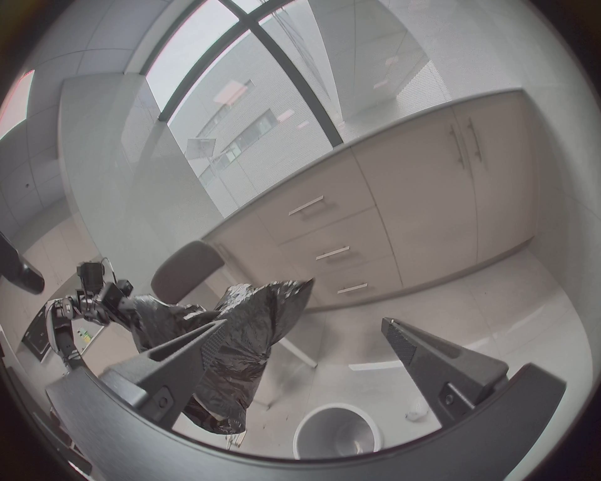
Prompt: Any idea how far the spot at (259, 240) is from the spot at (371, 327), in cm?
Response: 69.7

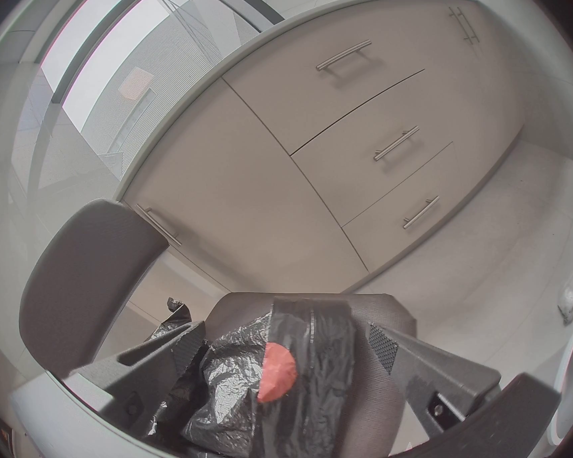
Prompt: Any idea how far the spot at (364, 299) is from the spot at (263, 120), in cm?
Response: 35.1

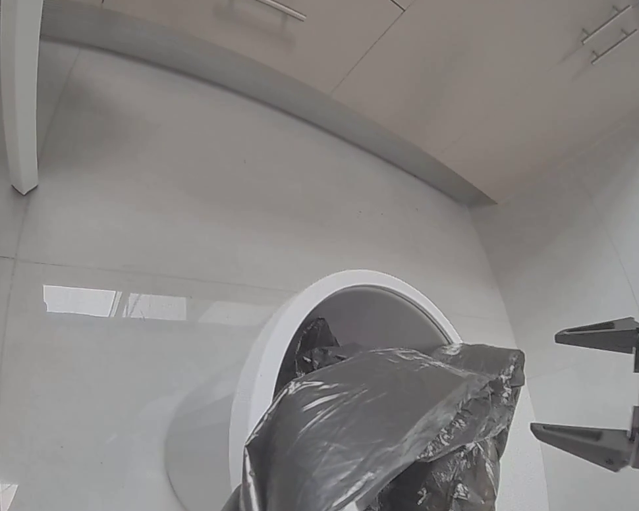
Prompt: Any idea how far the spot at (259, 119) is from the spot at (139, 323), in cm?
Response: 50.2

